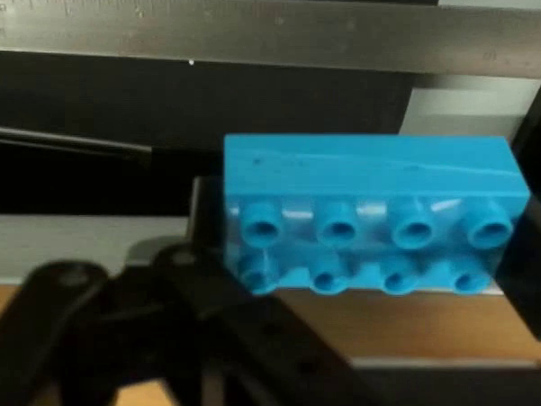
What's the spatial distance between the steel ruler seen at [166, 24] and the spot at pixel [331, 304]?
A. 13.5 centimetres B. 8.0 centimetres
A
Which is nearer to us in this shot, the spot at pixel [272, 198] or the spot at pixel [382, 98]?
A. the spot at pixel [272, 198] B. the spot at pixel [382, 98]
A
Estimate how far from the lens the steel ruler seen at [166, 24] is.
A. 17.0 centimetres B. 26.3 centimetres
B
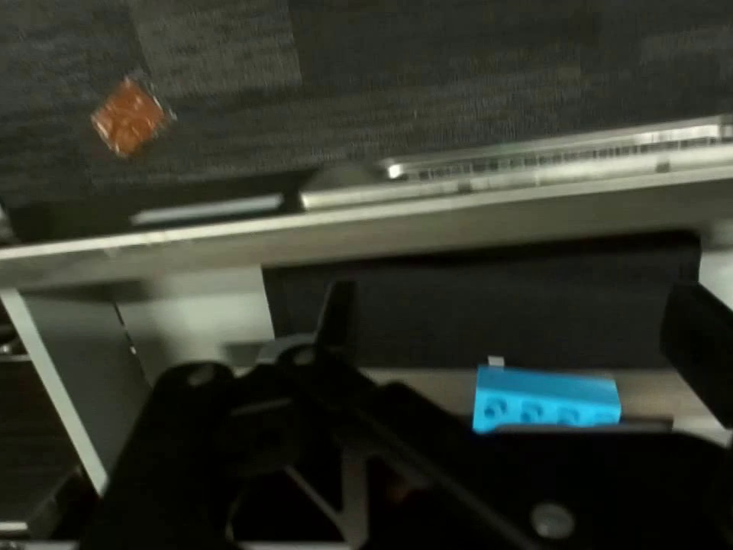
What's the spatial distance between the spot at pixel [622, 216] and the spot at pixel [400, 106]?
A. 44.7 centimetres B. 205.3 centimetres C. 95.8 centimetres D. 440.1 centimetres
C
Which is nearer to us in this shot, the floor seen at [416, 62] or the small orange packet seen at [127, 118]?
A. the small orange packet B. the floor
B
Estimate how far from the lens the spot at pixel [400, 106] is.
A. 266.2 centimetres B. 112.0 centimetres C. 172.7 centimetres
B
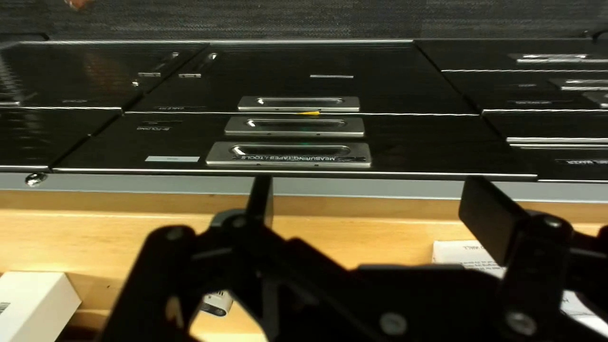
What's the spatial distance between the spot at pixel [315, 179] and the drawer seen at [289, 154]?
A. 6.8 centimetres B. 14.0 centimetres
A
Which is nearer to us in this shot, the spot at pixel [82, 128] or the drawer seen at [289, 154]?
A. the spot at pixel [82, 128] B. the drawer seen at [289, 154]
B
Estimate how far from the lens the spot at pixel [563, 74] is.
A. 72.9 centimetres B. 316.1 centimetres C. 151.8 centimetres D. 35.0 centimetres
A
